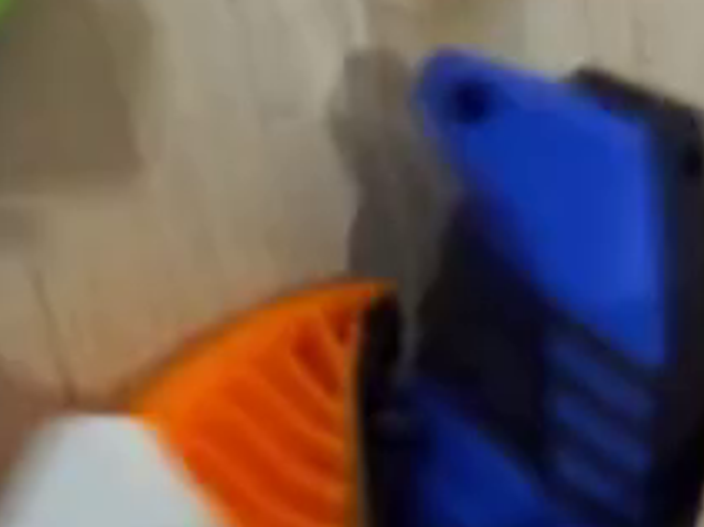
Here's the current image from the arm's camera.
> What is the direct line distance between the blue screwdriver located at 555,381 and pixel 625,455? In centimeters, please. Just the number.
1.4
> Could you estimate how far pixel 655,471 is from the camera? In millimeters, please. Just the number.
167
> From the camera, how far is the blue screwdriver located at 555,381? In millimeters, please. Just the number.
167
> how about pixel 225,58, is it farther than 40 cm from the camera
no
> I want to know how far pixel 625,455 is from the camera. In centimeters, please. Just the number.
16.6
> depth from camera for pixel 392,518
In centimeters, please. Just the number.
18.6
